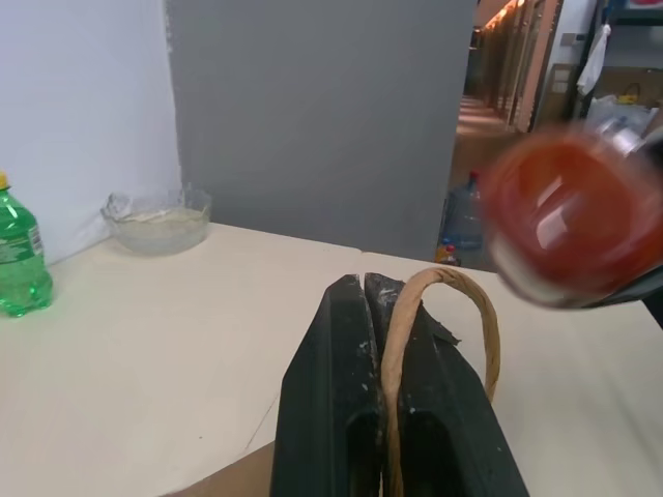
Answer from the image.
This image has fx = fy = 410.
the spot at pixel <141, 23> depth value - 0.641m
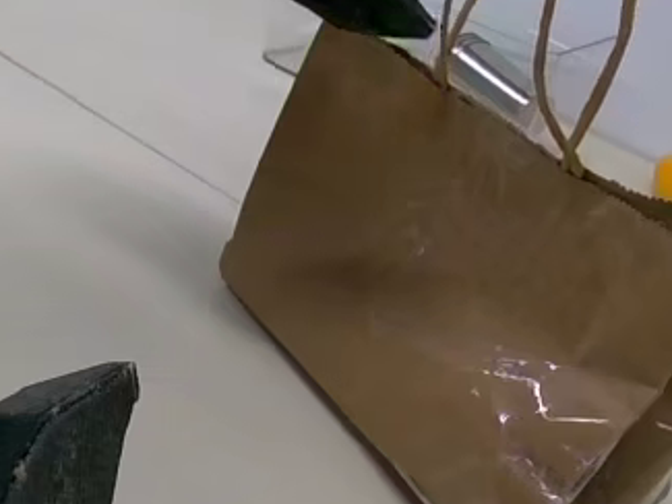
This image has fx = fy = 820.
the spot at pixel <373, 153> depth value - 0.336m
